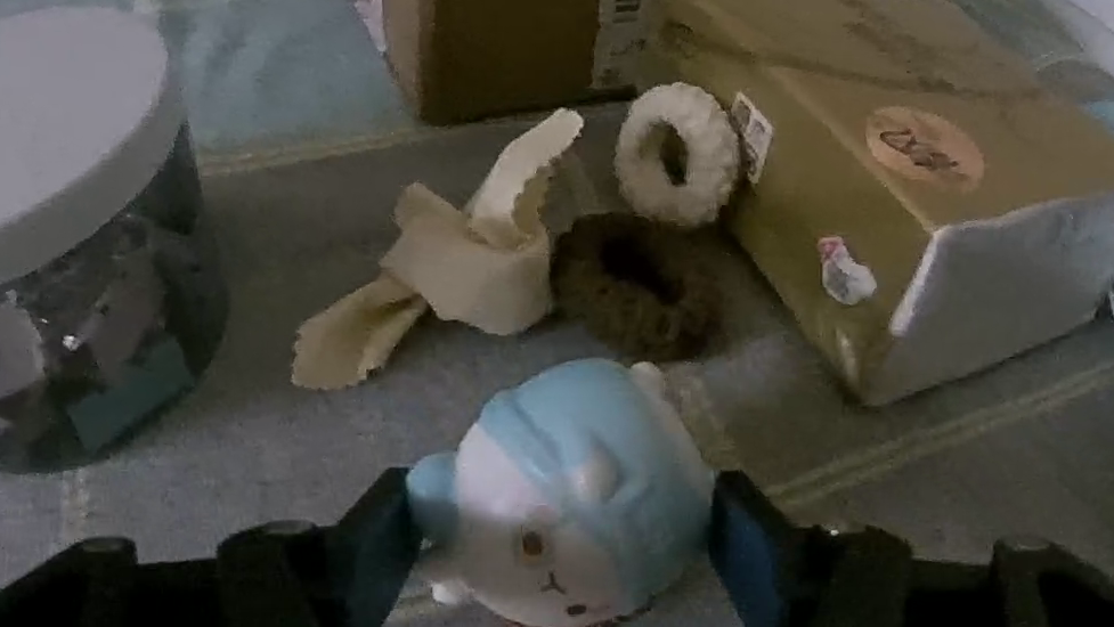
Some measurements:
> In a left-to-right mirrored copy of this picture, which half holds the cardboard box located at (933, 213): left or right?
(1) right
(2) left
(2)
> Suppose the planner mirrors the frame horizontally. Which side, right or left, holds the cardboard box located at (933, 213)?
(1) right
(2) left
(2)
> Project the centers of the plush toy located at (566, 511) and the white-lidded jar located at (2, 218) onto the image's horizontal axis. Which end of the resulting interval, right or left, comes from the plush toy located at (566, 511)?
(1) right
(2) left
(1)
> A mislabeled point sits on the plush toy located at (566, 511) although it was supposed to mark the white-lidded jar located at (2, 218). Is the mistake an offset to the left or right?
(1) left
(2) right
(2)
